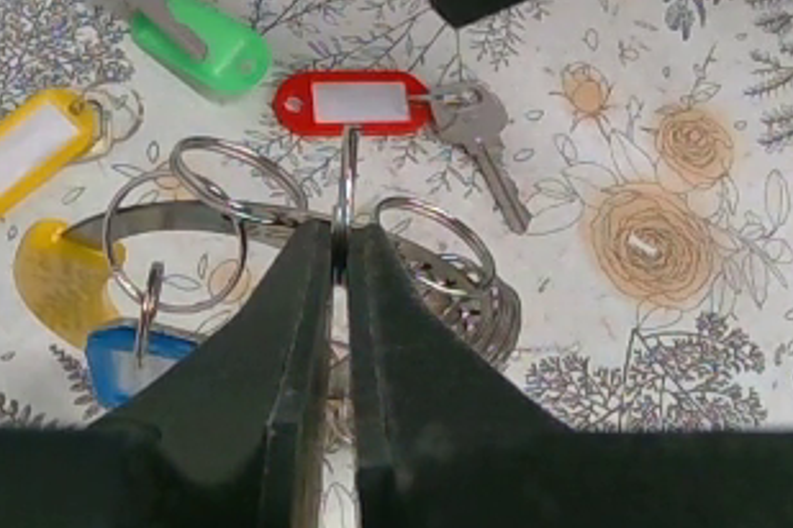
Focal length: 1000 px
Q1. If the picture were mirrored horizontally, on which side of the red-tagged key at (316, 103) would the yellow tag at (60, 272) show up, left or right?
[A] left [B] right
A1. B

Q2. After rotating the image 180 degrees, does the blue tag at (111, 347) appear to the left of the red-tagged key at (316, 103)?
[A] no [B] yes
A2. A

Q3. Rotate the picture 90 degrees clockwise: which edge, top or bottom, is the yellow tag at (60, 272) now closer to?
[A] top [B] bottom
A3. A

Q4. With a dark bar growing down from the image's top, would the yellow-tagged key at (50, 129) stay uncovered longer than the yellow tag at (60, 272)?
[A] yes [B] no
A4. B

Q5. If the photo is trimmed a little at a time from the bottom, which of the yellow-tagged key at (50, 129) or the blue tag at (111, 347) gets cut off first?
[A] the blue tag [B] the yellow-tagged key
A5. A

